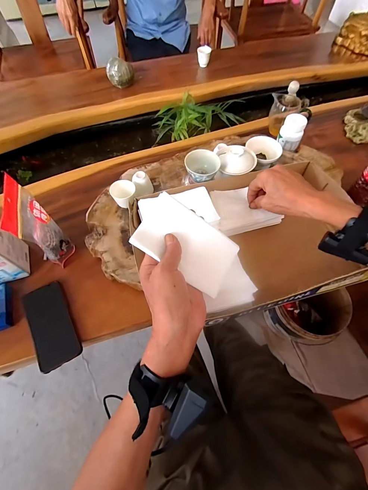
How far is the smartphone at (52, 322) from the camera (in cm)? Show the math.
Edges: (38, 287), (63, 364)
Actual span across the line of sight ~ 15.7 cm
Apparent span = sqrt((63 - 38)**2 + (364 - 287)**2) = 81 px
Focal length ~ 230 px
Distance from the camera = focal length * actual span / apparent span = 230 * 15.7 / 81 = 44.6 cm
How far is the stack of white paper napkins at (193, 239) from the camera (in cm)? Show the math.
Edges: (142, 214), (227, 273)
Actual span across the line of sight ~ 14.5 cm
Apparent span = sqrt((227 - 142)**2 + (273 - 214)**2) = 103 px
Distance from the camera = focal length * actual span / apparent span = 230 * 14.5 / 103 = 32.4 cm
